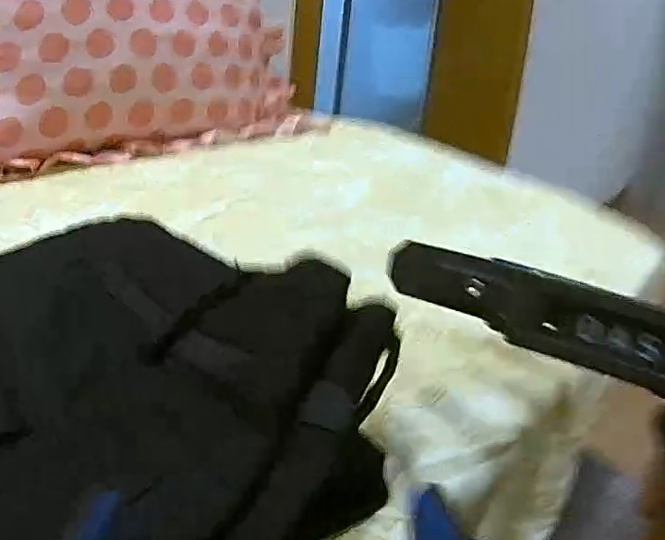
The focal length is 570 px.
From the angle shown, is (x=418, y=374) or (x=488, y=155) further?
(x=488, y=155)

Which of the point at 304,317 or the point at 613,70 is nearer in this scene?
the point at 304,317

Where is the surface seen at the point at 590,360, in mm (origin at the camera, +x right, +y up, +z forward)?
(63, -20, 127)

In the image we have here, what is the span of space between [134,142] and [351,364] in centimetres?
42.3

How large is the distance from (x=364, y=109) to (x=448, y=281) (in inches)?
60.42

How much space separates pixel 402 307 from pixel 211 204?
0.181 m

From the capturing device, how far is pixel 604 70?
235.1cm

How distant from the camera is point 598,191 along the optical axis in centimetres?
291.9

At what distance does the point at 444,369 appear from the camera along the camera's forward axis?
0.843 ft

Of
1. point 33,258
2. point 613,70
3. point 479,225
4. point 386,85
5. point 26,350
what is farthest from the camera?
point 613,70

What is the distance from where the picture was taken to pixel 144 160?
1.685ft

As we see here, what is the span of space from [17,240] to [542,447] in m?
0.334

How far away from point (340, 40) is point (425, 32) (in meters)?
0.427

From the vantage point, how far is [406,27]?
5.349 feet

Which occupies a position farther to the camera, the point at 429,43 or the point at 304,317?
the point at 429,43

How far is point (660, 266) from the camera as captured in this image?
1.601 feet

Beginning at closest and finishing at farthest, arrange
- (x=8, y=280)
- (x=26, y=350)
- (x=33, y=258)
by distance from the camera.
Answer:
(x=26, y=350)
(x=8, y=280)
(x=33, y=258)

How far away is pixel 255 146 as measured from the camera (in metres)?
0.590

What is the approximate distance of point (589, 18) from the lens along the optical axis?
200.2 centimetres

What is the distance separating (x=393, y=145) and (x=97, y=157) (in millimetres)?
340

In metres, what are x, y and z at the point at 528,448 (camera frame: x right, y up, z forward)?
(0.089, -0.076, 0.233)

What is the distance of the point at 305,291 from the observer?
0.215 m

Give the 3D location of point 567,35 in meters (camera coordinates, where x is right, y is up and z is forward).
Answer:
(0.892, 0.904, 1.882)
